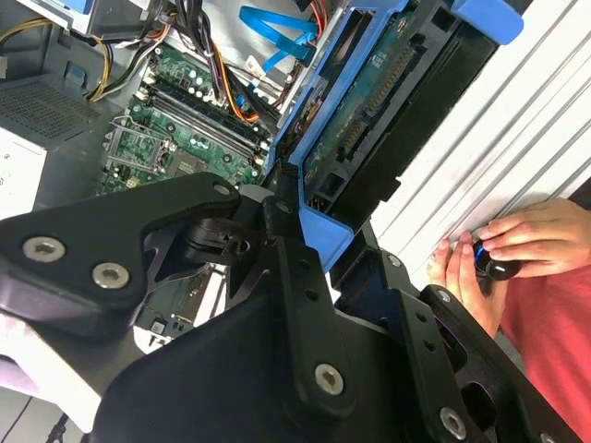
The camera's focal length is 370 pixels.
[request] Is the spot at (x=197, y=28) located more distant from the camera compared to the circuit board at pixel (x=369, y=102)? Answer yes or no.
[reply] yes
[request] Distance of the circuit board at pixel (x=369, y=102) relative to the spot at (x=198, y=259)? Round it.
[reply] 7 cm
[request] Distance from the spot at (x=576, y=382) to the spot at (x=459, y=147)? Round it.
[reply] 40 cm
